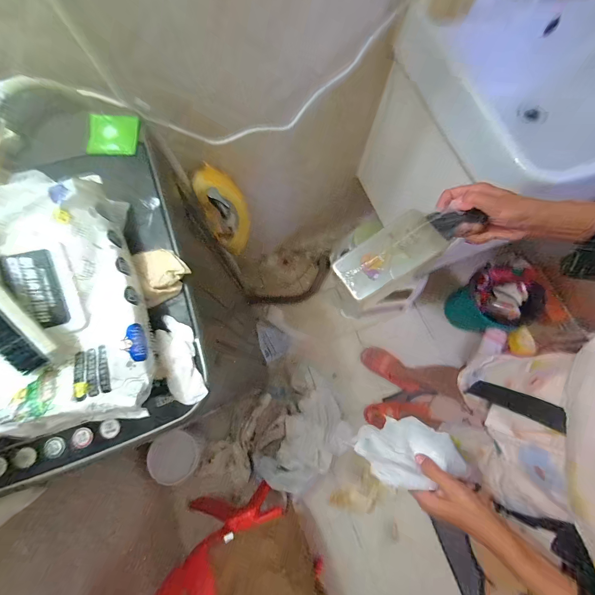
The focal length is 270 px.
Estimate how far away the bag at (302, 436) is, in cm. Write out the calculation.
Edge pixels: (331, 390), (270, 487)
Actual size ≈ 41.3 cm
Size in pixels = √((331 − 270)² + (487 − 390)²) = 115 px
Distance from the camera = focal length × actual size ÷ size in pixels = 270 × 41.3 ÷ 115 = 97.0 cm
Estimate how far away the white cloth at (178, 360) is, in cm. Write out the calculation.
Edge pixels: (167, 315), (189, 405)
Actual size ≈ 11.7 cm
Size in pixels = √((189 − 167)² + (405 − 315)²) = 93 px
Distance from the camera = focal length × actual size ÷ size in pixels = 270 × 11.7 ÷ 93 = 34.0 cm
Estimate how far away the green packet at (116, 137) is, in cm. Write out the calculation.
Edge pixels: (88, 135), (139, 135)
Actual size ≈ 7.3 cm
Size in pixels = 139 − 88 = 51 px
Distance from the camera = focal length × actual size ÷ size in pixels = 270 × 7.3 ÷ 51 = 38.6 cm
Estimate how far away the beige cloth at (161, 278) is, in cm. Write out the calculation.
Edge pixels: (155, 249), (170, 299)
Actual size ≈ 6.8 cm
Size in pixels = √((170 − 155)² + (299 − 249)²) = 52 px
Distance from the camera = focal length × actual size ÷ size in pixels = 270 × 6.8 ÷ 52 = 35.3 cm
